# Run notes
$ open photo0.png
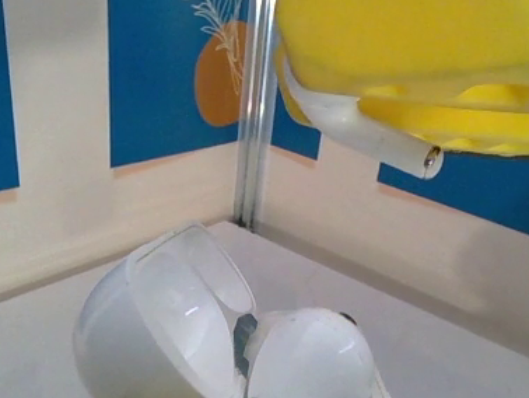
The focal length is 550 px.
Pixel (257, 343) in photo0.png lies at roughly 6.6 cm from the camera.
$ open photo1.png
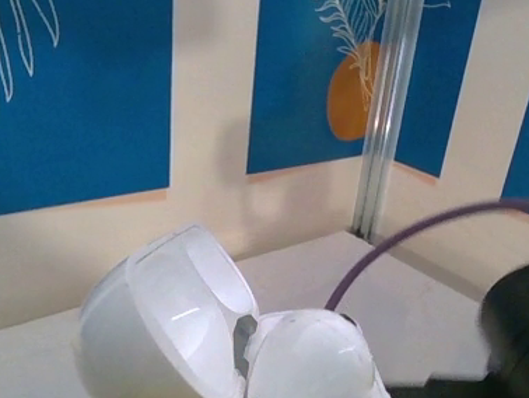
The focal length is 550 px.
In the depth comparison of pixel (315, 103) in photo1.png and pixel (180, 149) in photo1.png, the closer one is pixel (180, 149) in photo1.png.
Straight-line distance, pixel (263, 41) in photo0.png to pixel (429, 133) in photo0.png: 81.5 cm.
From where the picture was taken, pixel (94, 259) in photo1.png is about 70.2 cm away.
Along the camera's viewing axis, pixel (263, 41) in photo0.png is 87.9 cm out.
